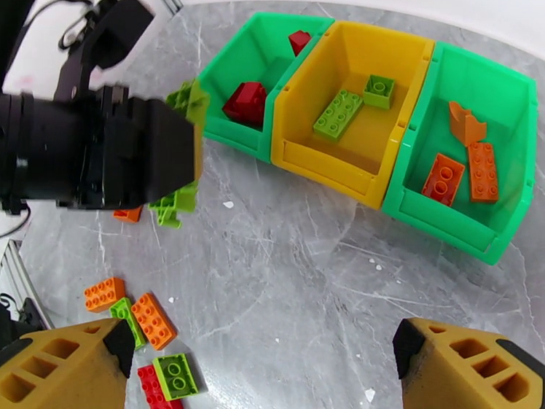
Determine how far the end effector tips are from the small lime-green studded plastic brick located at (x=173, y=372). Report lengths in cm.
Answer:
Approx. 23.6cm
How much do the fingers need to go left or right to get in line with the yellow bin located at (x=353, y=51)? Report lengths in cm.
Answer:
10.9cm right
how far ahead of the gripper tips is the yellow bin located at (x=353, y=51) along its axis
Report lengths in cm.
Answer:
Approx. 30.7cm
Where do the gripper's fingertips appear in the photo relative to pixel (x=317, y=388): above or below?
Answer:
Above
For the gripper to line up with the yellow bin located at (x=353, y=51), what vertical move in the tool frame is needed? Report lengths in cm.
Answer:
8.1cm up
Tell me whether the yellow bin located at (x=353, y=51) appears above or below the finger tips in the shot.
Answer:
Above
